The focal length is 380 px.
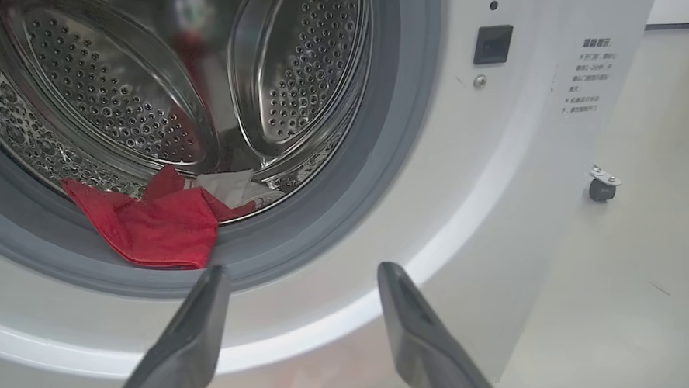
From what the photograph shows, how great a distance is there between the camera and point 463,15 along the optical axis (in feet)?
0.703

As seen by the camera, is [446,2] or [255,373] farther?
[255,373]

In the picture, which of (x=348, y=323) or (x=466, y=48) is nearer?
(x=466, y=48)

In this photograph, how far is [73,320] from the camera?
0.789 ft

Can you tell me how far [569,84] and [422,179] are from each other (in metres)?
0.096

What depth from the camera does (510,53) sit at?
227mm

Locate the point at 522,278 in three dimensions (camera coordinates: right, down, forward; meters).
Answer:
(0.145, 0.070, 0.323)

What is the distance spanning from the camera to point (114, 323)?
9.85 inches

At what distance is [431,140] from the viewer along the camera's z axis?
0.806 feet

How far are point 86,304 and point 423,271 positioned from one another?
0.800 feet

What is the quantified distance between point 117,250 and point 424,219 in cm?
20.9

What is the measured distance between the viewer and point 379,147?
0.783 feet

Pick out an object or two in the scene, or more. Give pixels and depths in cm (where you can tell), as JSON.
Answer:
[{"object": "grey seal", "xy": [297, 247], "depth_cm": 26.8}, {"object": "drum", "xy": [111, 75]}]

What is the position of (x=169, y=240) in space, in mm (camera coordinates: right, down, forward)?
(-129, 35, 268)

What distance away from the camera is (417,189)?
0.257 metres

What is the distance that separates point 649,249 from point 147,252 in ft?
3.115

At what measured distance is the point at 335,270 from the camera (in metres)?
0.274

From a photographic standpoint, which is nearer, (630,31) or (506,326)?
(630,31)
